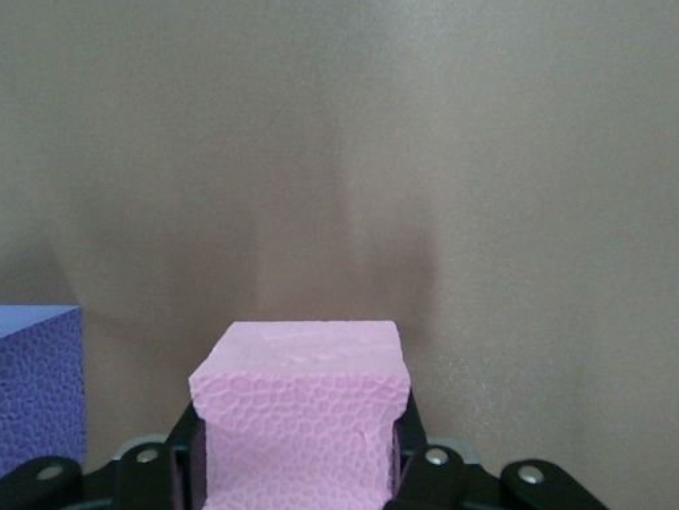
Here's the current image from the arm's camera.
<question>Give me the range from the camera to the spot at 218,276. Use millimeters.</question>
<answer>Estimated at 190 mm.</answer>
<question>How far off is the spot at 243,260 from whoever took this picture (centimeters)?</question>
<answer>Roughly 18.9 cm from the viewpoint.</answer>
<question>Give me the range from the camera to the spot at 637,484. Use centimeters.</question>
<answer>Close to 19.2 cm.</answer>
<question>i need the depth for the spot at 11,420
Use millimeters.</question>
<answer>Looks like 155 mm.</answer>
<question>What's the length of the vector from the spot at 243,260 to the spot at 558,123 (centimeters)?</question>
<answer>Just about 12.4 cm.</answer>
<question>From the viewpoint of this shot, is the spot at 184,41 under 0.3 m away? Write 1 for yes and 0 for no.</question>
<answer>1</answer>
